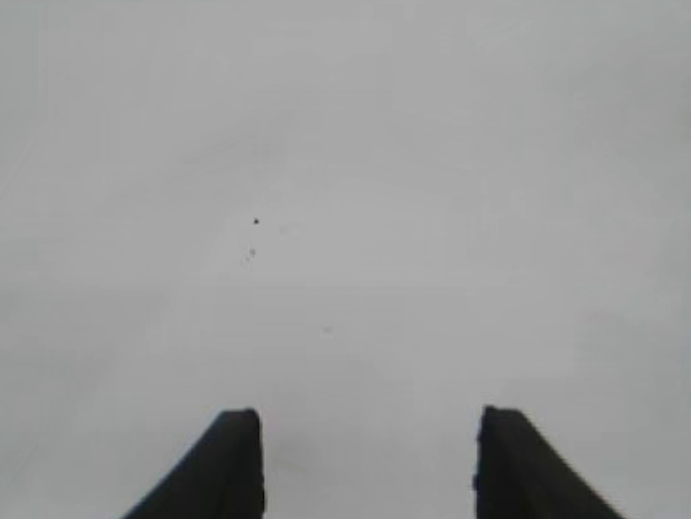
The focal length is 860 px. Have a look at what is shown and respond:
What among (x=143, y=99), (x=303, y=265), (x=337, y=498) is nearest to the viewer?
(x=337, y=498)

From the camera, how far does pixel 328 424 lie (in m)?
0.376

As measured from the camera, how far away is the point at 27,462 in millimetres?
379

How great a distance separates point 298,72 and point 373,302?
0.177 meters

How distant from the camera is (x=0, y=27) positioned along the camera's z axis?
22.19 inches

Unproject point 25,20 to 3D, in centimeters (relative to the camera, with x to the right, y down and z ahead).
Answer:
(-20.5, -15.3, 56.7)

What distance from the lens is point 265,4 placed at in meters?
0.567

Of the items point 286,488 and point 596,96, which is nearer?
point 286,488

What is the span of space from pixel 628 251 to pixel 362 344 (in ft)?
0.460

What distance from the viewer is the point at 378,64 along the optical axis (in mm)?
527

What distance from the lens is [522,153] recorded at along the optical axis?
474 millimetres

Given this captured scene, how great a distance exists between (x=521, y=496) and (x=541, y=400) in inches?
11.39

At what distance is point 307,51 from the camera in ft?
1.763

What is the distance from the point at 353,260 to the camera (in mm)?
434

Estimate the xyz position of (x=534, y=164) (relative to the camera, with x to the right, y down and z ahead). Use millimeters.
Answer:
(103, -51, 467)

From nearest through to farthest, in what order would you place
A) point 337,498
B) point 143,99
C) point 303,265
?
1. point 337,498
2. point 303,265
3. point 143,99

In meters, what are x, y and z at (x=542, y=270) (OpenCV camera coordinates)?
(0.096, 0.005, 0.420)

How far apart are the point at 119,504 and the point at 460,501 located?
142mm

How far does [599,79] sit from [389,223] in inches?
6.50

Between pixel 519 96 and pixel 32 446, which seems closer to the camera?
pixel 32 446

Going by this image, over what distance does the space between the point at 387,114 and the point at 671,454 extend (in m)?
0.246

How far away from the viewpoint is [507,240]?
0.435 metres
